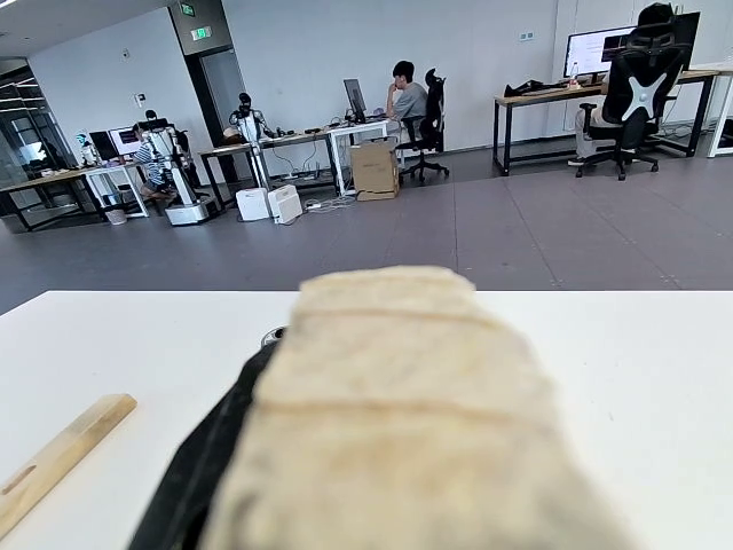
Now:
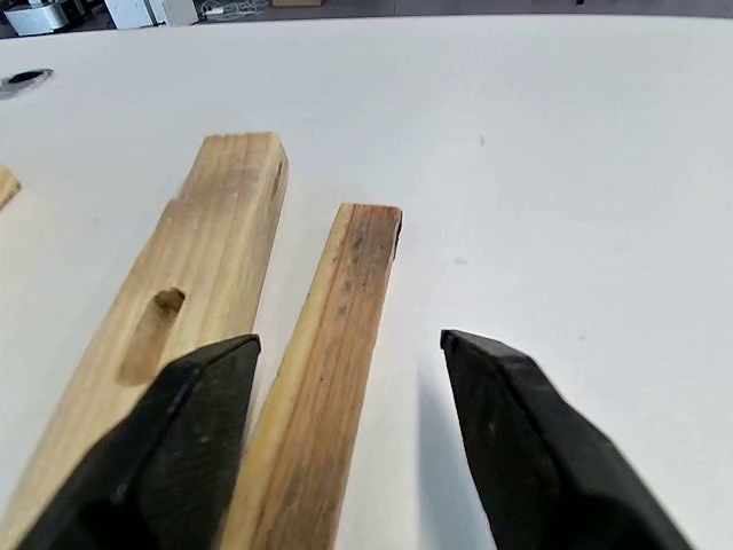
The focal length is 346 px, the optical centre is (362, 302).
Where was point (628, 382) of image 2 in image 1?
out of view
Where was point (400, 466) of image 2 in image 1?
out of view
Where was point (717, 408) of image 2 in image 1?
out of view
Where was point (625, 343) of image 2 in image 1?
out of view
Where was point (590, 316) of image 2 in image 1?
out of view
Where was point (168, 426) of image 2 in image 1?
on the gripper
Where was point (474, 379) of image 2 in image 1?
on the gripper
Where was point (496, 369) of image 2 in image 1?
on the gripper
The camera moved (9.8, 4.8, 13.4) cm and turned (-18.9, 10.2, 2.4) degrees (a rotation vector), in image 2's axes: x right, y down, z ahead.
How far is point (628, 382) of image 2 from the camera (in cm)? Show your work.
Match in image 1: out of view, so can't triangulate
Depth ≈ 10.5 cm
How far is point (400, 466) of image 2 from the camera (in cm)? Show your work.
Match in image 1: out of view, so can't triangulate
Depth ≈ 9.5 cm
